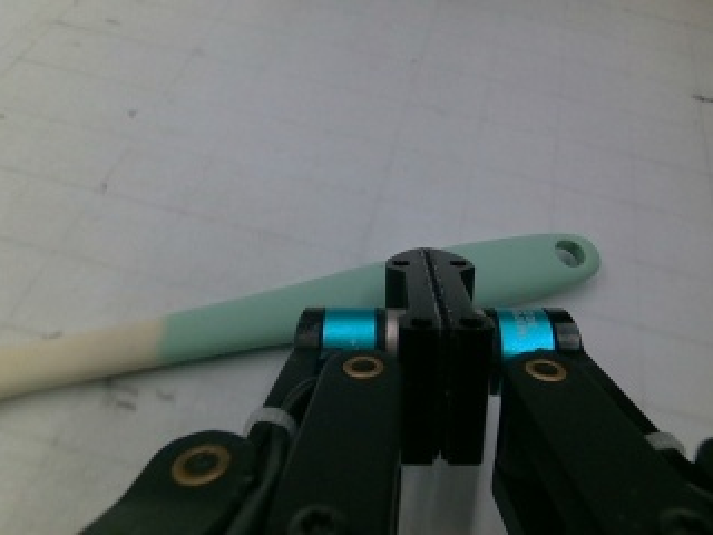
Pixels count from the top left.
The z-distance from the camera to the green handle seen at [328, 295] is 10 cm.
Of the spot at [491, 114] and the spot at [34, 255], the one with the larger depth is the spot at [491, 114].
The distance of the spot at [34, 255] from the green handle seen at [328, 295] is about 7 cm.
The depth of the spot at [219, 210] is 13 cm.
Seen from the camera, the spot at [70, 244] lies at a depth of 12 cm.
Of the spot at [520, 39] and the spot at [119, 458], the one nearer the lens is the spot at [119, 458].
As far as I can tell, the spot at [90, 368] is 10 cm from the camera.
Straight-line distance, the spot at [491, 114] to the spot at [119, 458]: 14 cm.
